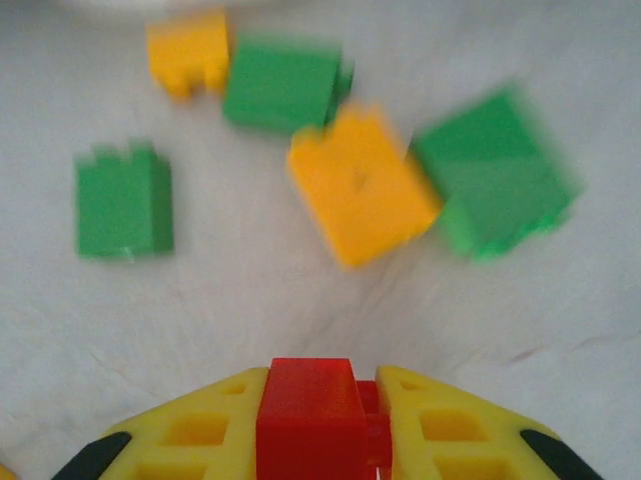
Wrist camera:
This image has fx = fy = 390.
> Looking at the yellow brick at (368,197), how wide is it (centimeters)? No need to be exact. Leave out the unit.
3
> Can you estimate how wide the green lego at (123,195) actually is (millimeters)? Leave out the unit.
35
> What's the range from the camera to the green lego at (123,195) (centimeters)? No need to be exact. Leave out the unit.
15
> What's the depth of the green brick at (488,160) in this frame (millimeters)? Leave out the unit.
112
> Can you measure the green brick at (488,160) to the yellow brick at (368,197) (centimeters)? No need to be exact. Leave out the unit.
4
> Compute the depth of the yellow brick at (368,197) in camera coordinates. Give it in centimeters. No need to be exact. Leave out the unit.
12
